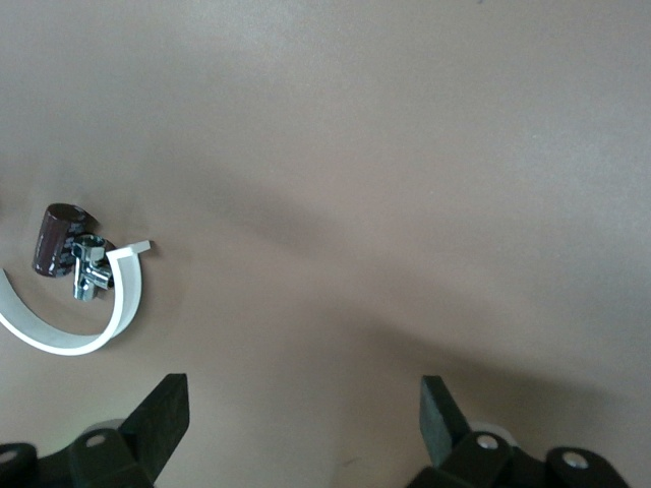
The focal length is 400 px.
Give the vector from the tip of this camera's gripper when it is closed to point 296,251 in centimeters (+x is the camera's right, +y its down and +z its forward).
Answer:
(-1.5, -6.0, 15.0)

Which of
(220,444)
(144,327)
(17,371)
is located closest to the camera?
(144,327)

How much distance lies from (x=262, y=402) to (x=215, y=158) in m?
0.222

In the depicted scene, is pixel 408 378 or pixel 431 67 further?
pixel 408 378

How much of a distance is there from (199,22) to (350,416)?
337 mm

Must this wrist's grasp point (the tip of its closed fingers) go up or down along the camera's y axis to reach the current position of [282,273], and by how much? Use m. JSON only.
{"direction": "up", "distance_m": 0.041}

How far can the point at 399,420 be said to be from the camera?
0.342 meters

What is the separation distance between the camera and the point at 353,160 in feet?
0.936

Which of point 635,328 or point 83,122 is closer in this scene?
point 635,328

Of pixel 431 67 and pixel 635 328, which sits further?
pixel 635 328

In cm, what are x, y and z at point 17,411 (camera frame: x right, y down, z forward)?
(-34.4, 18.0, 43.3)

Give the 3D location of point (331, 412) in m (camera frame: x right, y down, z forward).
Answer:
(0.002, 0.147, 0.353)

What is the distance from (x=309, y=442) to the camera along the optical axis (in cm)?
36.8

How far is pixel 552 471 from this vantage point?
0.093 meters

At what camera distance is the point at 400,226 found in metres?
0.292

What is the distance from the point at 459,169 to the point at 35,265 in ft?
1.170

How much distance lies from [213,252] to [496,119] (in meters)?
0.236

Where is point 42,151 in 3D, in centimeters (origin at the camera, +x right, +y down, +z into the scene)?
(-24.5, -8.2, 33.3)

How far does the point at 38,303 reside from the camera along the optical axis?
38.4 cm

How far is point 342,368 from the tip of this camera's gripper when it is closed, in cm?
17.9

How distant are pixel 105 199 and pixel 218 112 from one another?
130mm

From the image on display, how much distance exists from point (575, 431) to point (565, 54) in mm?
281

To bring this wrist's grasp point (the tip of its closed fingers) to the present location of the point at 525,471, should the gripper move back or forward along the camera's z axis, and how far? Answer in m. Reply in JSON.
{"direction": "back", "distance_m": 0.065}

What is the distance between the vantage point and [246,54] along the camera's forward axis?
0.278m

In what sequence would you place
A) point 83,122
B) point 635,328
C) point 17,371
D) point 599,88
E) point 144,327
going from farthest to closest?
point 17,371
point 144,327
point 83,122
point 635,328
point 599,88

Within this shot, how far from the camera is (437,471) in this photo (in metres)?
0.087

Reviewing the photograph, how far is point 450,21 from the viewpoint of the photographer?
24.9cm
